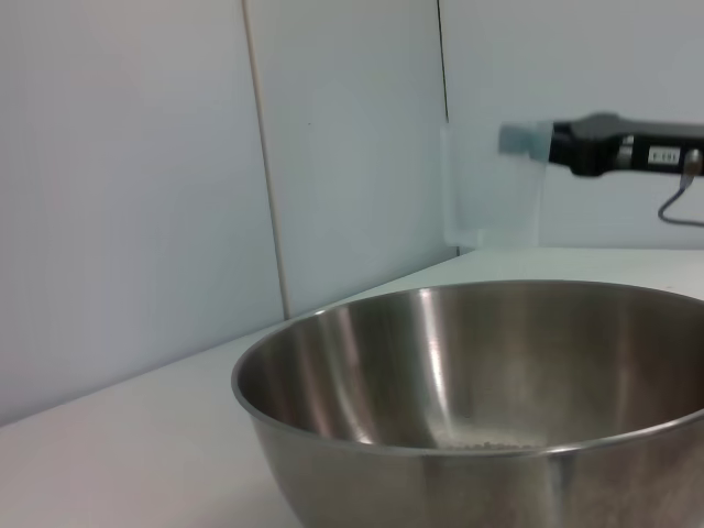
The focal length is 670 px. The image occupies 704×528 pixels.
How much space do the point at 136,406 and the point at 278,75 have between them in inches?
15.15

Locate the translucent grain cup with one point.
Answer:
(490, 187)

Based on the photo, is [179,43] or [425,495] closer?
[425,495]

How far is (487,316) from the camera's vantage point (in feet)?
1.31

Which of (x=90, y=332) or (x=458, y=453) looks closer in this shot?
(x=458, y=453)

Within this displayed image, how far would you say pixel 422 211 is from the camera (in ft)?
3.13

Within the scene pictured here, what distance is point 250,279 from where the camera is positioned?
0.72 meters

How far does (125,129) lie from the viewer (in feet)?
1.96

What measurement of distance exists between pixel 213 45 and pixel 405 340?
1.324ft

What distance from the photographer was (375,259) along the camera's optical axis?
878mm

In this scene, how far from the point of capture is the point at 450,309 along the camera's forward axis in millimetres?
405

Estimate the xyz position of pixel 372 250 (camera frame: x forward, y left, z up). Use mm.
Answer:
(871, -36, 22)

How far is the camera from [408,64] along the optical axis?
905mm

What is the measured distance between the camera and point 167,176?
63.3cm

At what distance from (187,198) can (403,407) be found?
352 millimetres

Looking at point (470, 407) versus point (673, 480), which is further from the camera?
point (470, 407)

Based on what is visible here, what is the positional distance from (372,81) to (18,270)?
48.8 centimetres

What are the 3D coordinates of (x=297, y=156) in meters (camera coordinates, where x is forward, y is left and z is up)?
(0.756, 0.053, 0.125)
